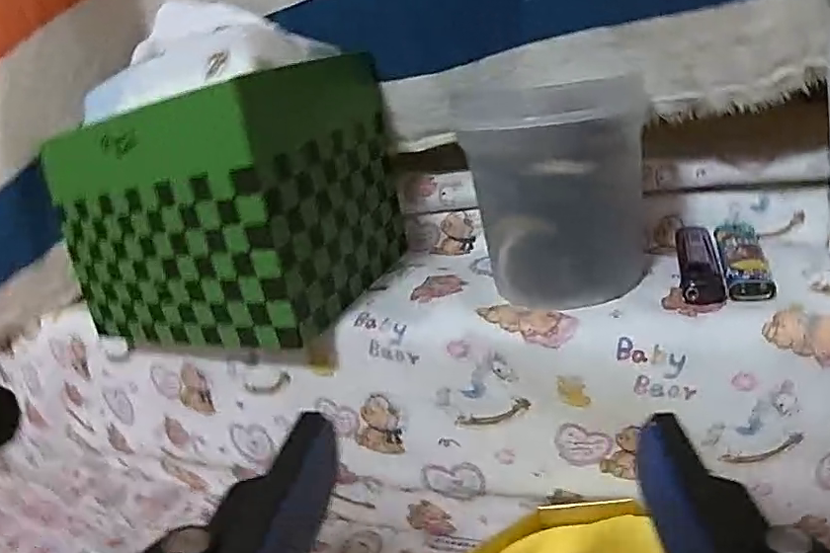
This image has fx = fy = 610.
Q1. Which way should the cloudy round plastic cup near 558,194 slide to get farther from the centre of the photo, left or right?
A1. right

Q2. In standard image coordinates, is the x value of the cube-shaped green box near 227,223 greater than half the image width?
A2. no

